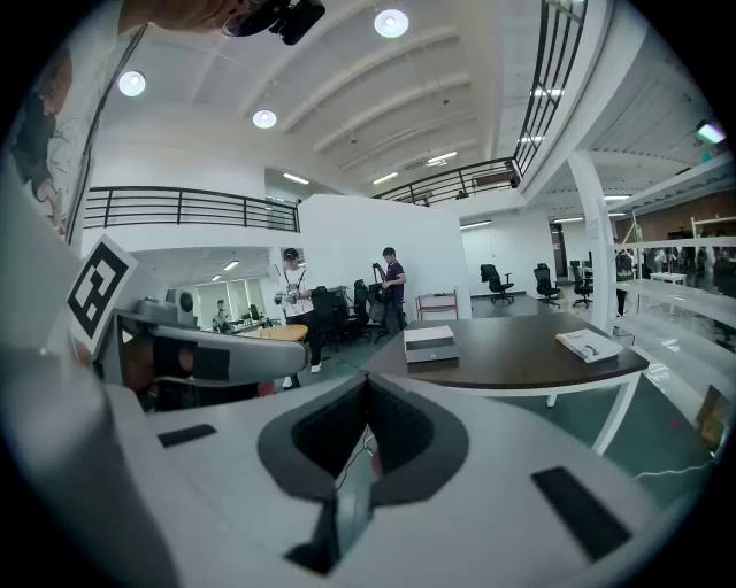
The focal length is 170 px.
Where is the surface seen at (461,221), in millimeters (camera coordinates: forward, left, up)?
(4643, -2807, 2122)

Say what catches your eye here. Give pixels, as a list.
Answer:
- box (430,345)

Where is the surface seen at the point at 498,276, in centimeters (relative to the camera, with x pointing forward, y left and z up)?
(429.5, -374.0, 43.7)

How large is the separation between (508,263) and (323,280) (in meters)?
5.319

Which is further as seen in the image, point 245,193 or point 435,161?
point 435,161

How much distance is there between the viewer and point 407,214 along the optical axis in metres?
3.231

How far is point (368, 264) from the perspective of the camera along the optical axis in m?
3.650

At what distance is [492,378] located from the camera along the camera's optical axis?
51.2cm

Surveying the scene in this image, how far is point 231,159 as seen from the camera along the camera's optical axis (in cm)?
309.9

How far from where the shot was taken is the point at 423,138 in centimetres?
445.7

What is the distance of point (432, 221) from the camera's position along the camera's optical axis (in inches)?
120.20

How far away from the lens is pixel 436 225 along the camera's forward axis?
3.035m

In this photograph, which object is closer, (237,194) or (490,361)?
(490,361)

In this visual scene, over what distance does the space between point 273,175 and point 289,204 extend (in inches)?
43.06

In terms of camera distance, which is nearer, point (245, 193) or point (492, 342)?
point (492, 342)

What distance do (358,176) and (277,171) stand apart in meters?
3.288

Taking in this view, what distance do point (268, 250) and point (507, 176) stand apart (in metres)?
6.538

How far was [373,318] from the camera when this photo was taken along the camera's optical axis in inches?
128.33
